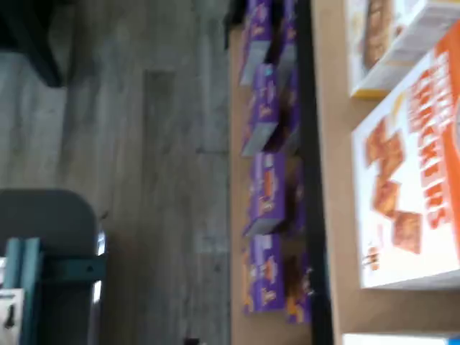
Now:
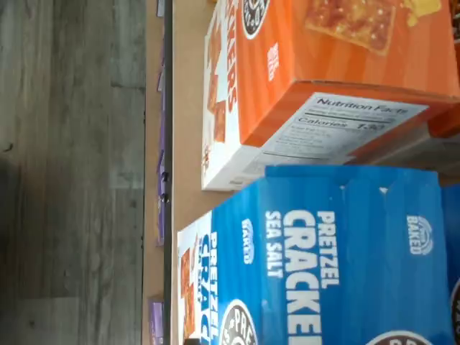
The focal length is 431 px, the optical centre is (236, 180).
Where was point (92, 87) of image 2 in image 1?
[178, 155]
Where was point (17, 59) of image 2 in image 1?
[111, 131]
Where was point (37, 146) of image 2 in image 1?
[129, 212]
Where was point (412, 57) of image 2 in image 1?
out of view
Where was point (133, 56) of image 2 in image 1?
[215, 124]
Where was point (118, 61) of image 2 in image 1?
[202, 130]
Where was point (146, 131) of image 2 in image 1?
[232, 197]
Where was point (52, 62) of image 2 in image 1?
[143, 133]
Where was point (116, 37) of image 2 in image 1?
[200, 108]
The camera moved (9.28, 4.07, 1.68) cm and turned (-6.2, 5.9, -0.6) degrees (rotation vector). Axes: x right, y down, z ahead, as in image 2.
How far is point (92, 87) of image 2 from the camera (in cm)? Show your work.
Match in image 1: (178, 155)
Lens distortion: small
With the camera's turn undone = (178, 155) rotated by (6.2, -5.9, 0.6) degrees = (131, 106)
Disparity in x = 131 − 92 = 39 px
Pixels from centre = 131 − 236 = -105 px
Depth = (focal length × move right − pixels from centre × move ahead) ÷ disparity = (431 × 9.28 − (-105) × 1.68) ÷ 39 = (3999.68 − (-176.4)) ÷ 39 = 4176.08 ÷ 39 = 107.1 cm
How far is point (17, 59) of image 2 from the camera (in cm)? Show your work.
Match in image 1: (111, 131)
Lens distortion: small
With the camera's turn undone = (111, 131) rotated by (6.2, -5.9, 0.6) degrees = (59, 79)
Disparity in x = 59 − 17 = 42 px
Pixels from centre = 59 − 236 = -177 px
Depth = (focal length × move right − pixels from centre × move ahead) ÷ disparity = (431 × 9.28 − (-177) × 1.68) ÷ 42 = (3999.68 − (-297.36)) ÷ 42 = 4297.04 ÷ 42 = 102.3 cm
